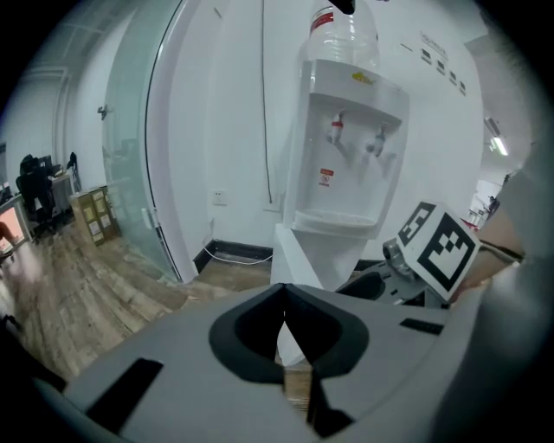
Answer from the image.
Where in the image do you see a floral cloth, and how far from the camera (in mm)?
I'd need a view that shows the floral cloth, and this one doesn't.
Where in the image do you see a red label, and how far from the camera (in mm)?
(326,178), 330 mm
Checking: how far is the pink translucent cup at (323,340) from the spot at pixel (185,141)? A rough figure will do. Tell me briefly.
I can't answer that: there isn't a pink translucent cup in the photo.
